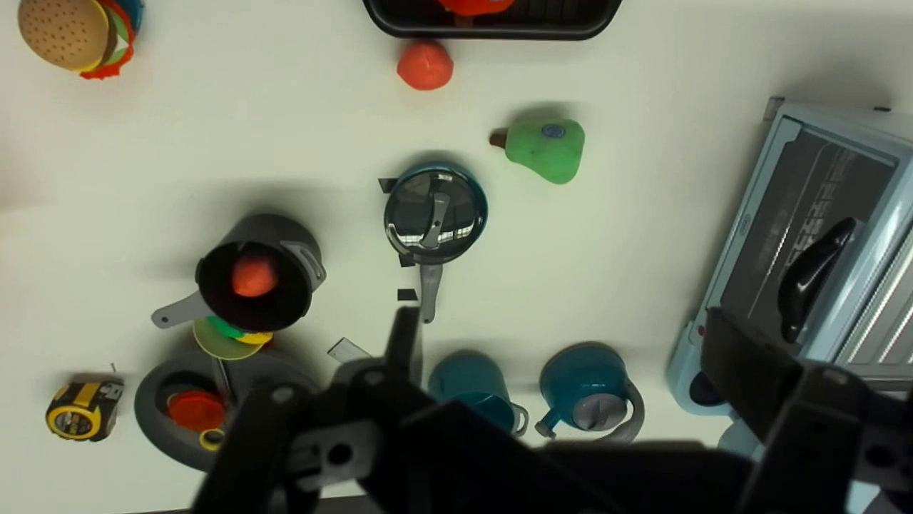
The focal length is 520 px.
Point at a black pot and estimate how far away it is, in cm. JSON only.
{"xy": [277, 231], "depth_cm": 54.8}
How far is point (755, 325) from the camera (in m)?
0.600
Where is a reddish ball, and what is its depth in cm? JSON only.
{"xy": [254, 276], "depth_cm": 58.1}
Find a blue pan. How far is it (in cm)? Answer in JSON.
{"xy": [429, 282], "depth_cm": 63.3}
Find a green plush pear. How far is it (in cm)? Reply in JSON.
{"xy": [548, 149], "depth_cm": 53.4}
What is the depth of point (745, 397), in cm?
13.6
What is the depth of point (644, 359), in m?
0.770
